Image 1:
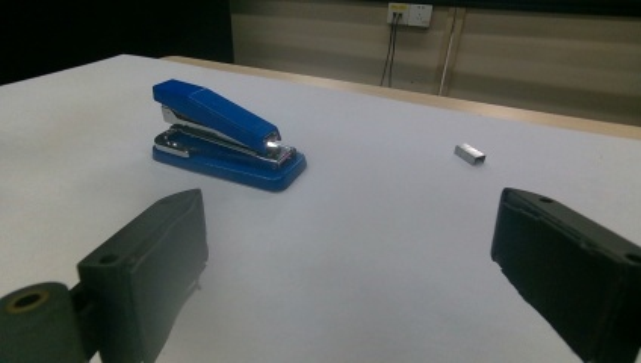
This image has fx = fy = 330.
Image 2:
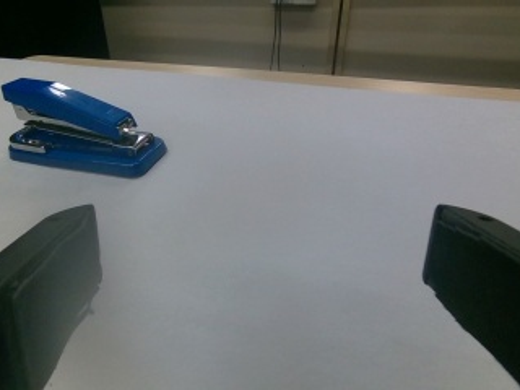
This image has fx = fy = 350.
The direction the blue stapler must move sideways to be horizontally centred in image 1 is right.
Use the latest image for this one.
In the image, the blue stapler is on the left.
